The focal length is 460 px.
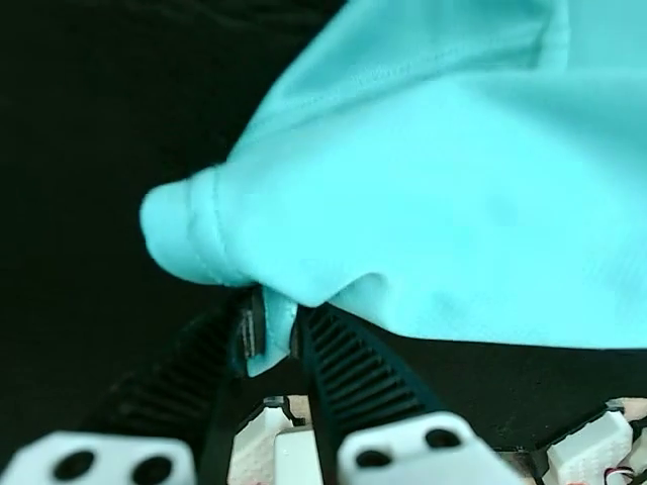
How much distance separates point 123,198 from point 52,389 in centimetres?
12.4

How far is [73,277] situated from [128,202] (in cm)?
4.9

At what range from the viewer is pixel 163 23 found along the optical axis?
0.519 feet

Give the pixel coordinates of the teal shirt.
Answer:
(454, 203)

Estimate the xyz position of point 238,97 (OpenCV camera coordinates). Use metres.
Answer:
(-0.027, -0.051, 0.170)

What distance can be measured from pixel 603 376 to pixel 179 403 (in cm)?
23.9

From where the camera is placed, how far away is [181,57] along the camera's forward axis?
164 mm

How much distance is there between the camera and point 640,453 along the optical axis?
26.6cm

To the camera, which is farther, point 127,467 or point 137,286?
point 137,286

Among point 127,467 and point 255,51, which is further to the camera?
point 255,51

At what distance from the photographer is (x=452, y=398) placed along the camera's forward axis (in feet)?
0.819

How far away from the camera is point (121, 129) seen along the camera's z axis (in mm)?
176

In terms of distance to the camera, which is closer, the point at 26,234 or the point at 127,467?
the point at 127,467

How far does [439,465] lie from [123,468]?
0.048 m

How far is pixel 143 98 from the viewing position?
0.170m

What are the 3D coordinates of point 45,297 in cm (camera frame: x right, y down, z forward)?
(-12.4, 2.9, 21.4)

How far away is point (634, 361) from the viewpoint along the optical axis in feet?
0.775

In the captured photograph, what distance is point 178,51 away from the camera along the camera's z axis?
163 millimetres
